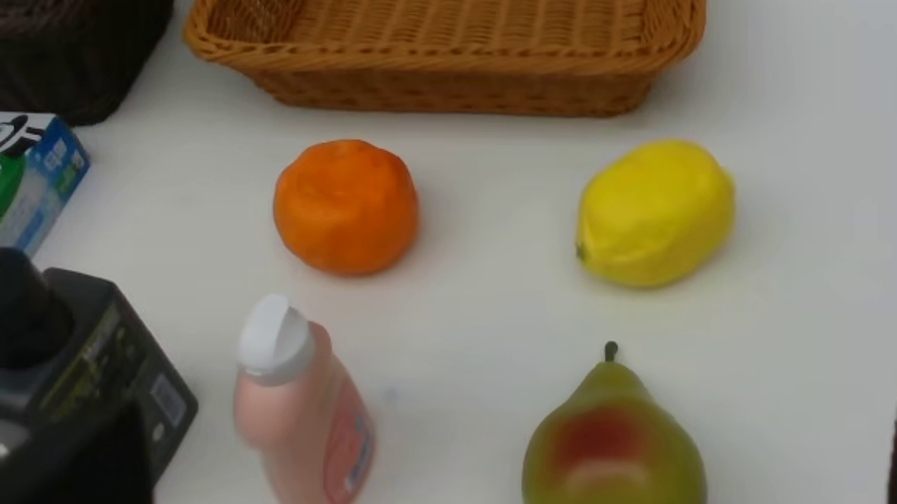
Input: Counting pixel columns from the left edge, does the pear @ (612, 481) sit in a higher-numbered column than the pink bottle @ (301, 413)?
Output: Yes
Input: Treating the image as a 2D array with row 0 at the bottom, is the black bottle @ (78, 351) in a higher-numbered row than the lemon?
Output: No
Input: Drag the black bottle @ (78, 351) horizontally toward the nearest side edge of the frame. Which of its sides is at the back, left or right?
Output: Right
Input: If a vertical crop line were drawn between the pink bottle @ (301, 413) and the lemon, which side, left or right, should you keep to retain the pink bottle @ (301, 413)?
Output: Left
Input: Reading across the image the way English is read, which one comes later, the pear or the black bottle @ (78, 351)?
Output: The pear
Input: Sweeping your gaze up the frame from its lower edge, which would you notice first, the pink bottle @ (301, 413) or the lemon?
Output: The pink bottle
